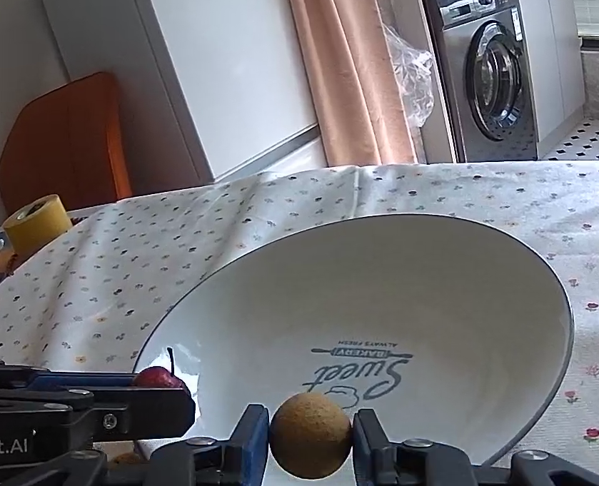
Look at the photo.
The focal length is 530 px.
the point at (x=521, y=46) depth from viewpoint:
1.87 meters
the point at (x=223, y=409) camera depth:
0.26 meters
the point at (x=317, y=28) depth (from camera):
1.20 meters
